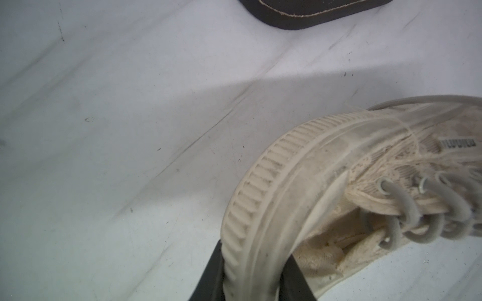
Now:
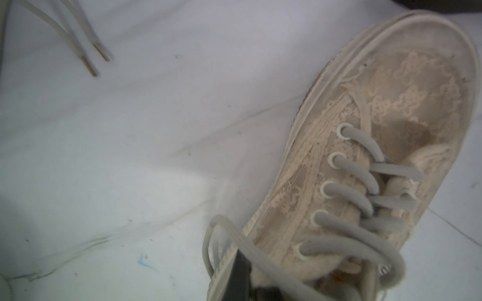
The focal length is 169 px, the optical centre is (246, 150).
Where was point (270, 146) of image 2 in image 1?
[214, 170]
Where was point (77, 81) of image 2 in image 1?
out of view
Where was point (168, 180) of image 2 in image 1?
[123, 244]
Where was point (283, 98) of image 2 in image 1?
[212, 124]
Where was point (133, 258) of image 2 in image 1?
out of view
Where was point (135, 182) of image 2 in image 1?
[84, 264]
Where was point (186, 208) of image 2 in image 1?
[152, 263]
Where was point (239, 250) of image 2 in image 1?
moved
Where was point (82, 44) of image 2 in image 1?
out of view
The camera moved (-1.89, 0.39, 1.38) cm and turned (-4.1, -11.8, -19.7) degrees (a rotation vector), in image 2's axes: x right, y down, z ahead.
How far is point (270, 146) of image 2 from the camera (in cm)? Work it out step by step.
Match in image 1: (214, 170)
Lens distortion: small
Without the rotation = (214, 170) rotated by (4.1, 11.8, 19.7) degrees = (246, 152)
Shift in x = 246 − 270 = -24 px
Pixels from centre = 246 − 246 = 0 px
Depth = (focal length × move right − pixels from centre × move ahead) / shift = (169 × (-1.89) − 0 × 1.38) / (-24) = (-319.41 − 0) / (-24) = -319.41 / (-24) = 13.3 cm
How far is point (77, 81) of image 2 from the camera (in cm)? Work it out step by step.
Match in image 1: out of view, so can't triangulate
Depth ≈ 14.3 cm
